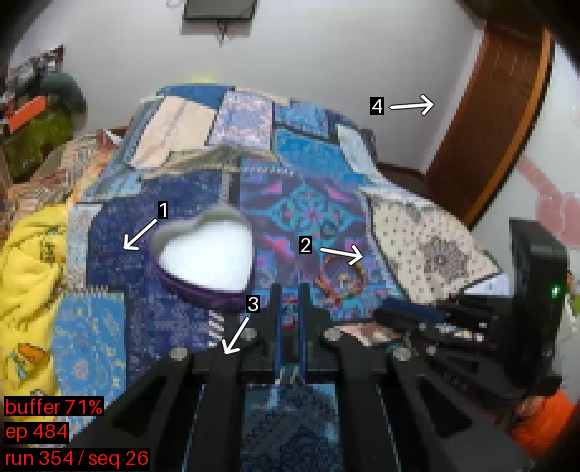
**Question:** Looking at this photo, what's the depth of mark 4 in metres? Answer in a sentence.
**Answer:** The image puts mark 4 at a depth of 1.445 meters.

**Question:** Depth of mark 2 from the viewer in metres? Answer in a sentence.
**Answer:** The estimated depth of mark 2 from the camera is 0.271 meters.

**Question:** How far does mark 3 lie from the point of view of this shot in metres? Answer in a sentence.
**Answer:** Looking through the camera, mark 3 is about 0.067 meters away.

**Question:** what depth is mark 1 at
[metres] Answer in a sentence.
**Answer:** Looking through the camera, mark 1 is about 0.197 meters away.

